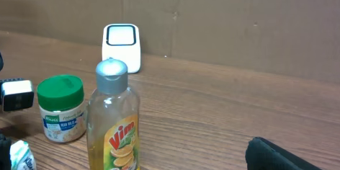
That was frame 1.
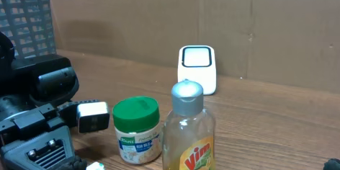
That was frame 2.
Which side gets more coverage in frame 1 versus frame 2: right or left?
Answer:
right
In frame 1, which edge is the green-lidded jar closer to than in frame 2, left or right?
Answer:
left
